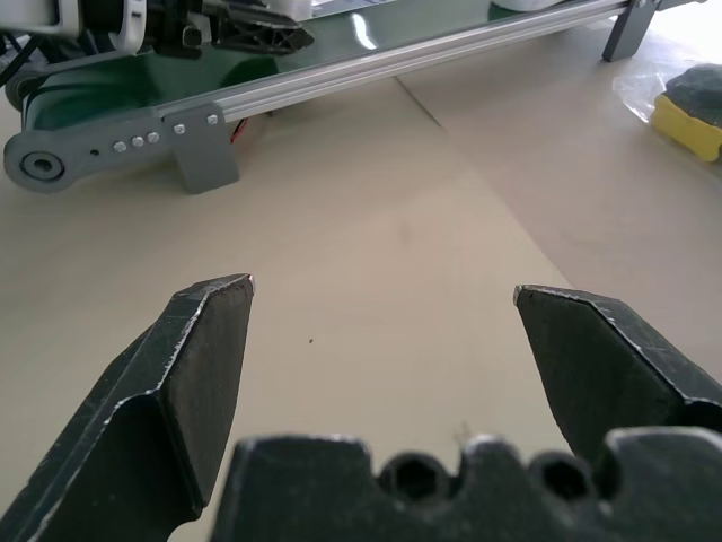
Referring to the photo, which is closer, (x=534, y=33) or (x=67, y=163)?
(x=67, y=163)

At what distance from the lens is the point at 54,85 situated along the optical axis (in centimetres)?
30.7

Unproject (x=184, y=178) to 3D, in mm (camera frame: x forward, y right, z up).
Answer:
(312, -120, 63)

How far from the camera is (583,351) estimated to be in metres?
0.078

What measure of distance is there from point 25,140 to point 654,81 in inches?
18.37

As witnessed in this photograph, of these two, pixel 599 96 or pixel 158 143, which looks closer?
pixel 158 143

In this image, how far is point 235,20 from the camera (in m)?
0.264

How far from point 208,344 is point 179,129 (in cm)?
25.4

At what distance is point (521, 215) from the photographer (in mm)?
313

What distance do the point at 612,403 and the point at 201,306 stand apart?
0.068 metres

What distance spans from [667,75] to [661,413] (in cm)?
42.1

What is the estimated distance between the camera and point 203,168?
0.313 metres

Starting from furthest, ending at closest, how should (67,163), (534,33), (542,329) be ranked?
(534,33), (67,163), (542,329)

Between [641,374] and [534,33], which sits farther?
[534,33]

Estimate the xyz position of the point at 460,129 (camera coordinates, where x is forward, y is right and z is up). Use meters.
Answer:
(0.381, 0.090, 0.119)

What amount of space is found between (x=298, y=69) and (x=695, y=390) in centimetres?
31.1

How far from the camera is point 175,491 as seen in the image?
0.065 meters

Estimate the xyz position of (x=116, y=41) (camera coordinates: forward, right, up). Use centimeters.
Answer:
(23.8, -12.8, 12.2)

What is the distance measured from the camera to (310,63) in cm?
31.8

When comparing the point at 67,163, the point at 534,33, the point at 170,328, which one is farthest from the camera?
the point at 534,33

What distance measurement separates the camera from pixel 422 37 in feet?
1.124

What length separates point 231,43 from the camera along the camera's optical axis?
0.275m
